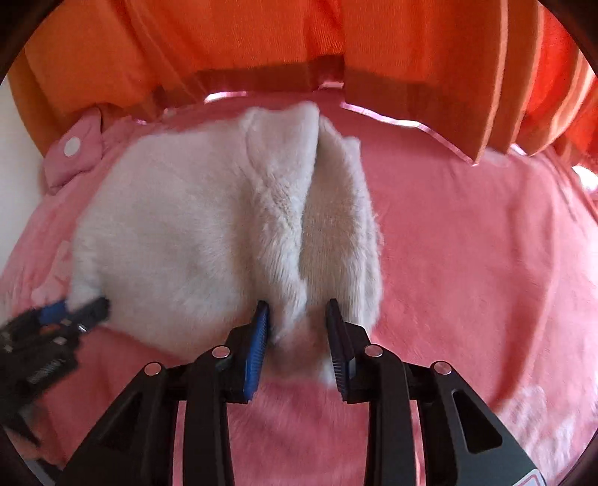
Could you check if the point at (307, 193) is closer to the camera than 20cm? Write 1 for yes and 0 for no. 1
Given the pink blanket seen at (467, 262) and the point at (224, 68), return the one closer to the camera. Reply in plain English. The pink blanket seen at (467, 262) is nearer the lens.
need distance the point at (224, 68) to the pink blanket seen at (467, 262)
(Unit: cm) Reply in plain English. It comes to 45.6cm.
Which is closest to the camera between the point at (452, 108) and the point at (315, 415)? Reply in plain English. The point at (315, 415), by the look of it.
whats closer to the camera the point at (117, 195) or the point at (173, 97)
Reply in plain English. The point at (117, 195) is nearer.
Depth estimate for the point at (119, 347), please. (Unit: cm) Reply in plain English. I'd estimate 13.6cm.
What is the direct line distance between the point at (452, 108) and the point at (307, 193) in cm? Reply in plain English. Straight line: 28.7cm.
